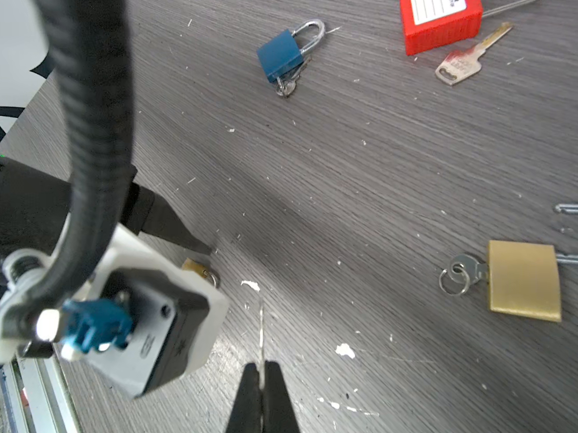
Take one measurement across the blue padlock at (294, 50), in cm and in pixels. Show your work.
Real span ≈ 3.5 cm
Edges: (279, 33), (304, 61)
Span in the image = √((304 − 279)² + (61 − 33)²) = 38 px
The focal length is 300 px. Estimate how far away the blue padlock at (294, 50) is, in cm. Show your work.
Depth = focal length × real span ÷ span in the image = 300 × 3.5 ÷ 38 = 27.6 cm
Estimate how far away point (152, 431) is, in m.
0.217
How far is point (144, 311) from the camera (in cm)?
10.4
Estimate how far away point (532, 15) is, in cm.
19.6
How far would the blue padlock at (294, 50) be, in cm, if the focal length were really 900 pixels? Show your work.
Depth = focal length × real span ÷ span in the image = 900 × 3.5 ÷ 38 = 82.9 cm
